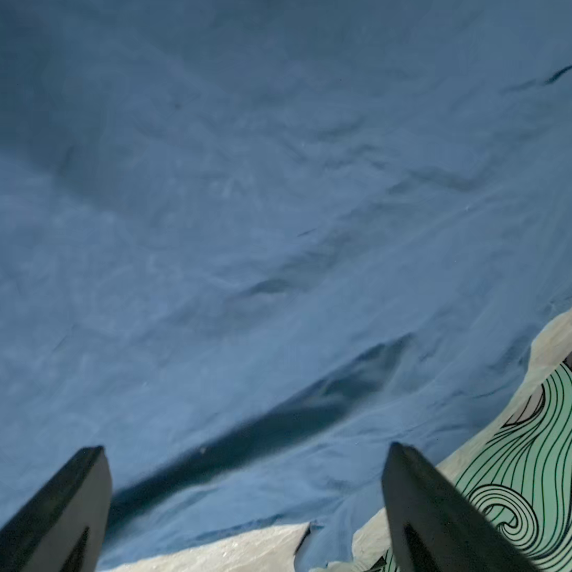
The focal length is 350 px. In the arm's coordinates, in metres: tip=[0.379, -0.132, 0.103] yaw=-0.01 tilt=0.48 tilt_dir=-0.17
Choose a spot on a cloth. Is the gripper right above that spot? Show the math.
Cloth: at (200, 208)
Where the gripper would land: (155, 284)
Gap right in the image: about 0.024 m
Gap up in the image: about 0.030 m
Image right, in the arm's axes = (cos(yaw), sin(yaw)) = (cos(-0.01), sin(-0.01)) = (1.000, -0.010)
Image up, in the arm's axes = (-sin(yaw), cos(yaw)) = (0.010, 1.000)
Move = gap right * image right + gap up * image up = 0.024 * (1.000, -0.010) + 0.030 * (0.010, 1.000) = (0.024, 0.030) m
New position = tip + move = (0.379, -0.132) + (0.024, 0.030) = (0.403, -0.102) m
Distance to move = sqrt(0.024^2 + 0.030^2) = 0.038 m
Lined up (within 0.02 m)? 0.038 >= 0.02, so no
